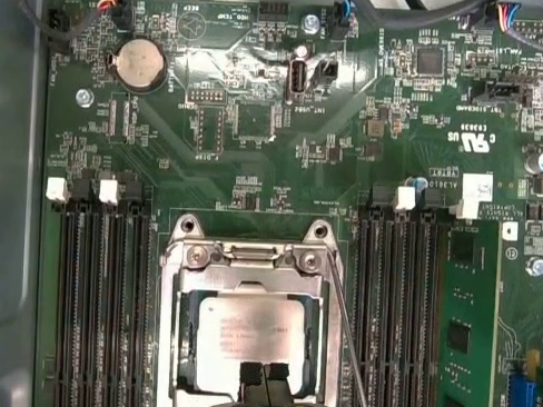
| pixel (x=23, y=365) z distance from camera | 17.2 centimetres |
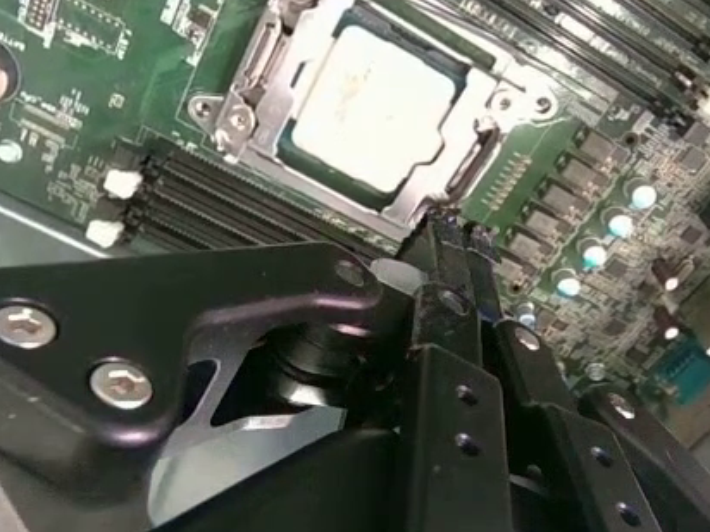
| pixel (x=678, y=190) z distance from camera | 22.6 centimetres |
